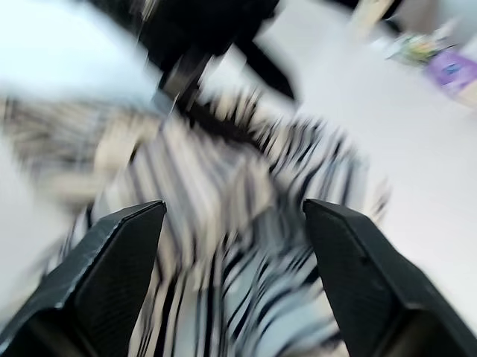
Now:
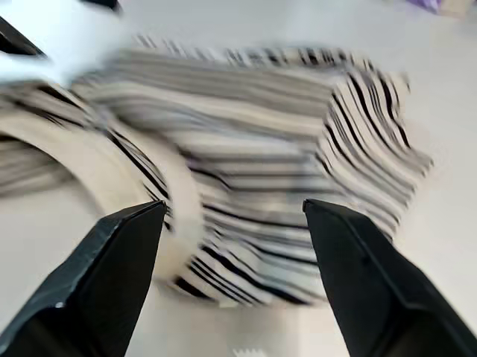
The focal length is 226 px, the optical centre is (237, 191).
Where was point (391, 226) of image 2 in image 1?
hidden
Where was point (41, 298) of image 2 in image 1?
on the gripper
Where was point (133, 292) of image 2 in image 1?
on the gripper
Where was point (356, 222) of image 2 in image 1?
on the gripper
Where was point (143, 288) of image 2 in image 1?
on the gripper
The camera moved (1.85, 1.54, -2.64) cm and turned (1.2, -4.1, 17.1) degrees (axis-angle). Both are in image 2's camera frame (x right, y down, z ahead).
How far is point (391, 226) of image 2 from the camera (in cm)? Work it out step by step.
In image 1: hidden, so can't triangulate
Estimated depth ≈ 16.8 cm
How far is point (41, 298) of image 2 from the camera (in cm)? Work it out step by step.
In image 1: it moves with the camera, so can't triangulate
Estimated depth ≈ 5.0 cm
